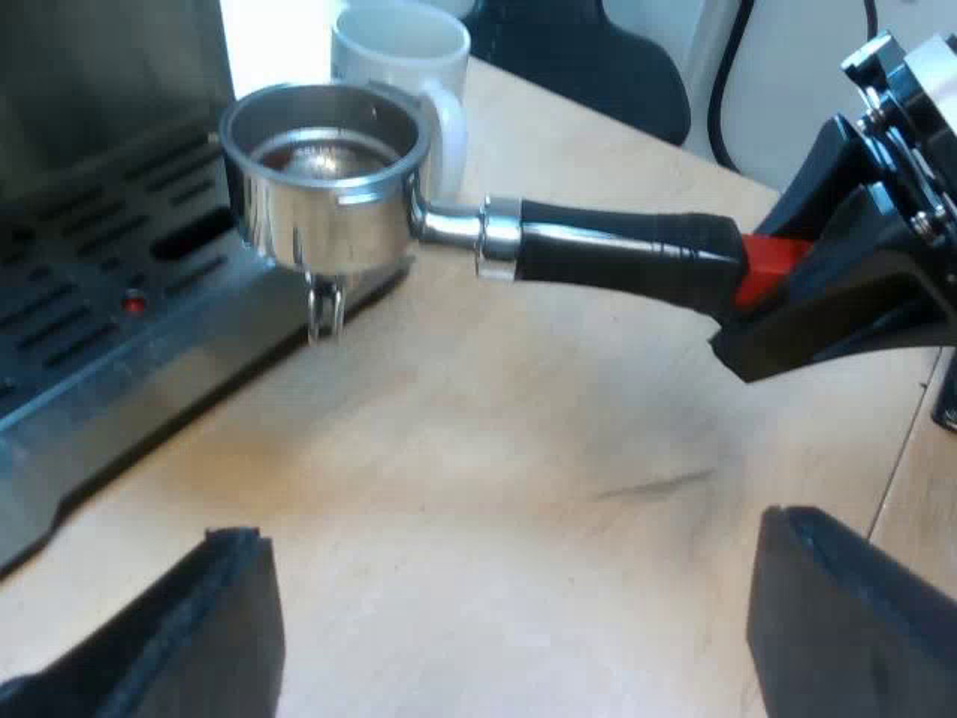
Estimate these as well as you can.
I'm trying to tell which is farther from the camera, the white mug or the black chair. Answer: The black chair.
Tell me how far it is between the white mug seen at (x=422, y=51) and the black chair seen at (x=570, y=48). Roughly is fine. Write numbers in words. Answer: Sixty-six centimetres.
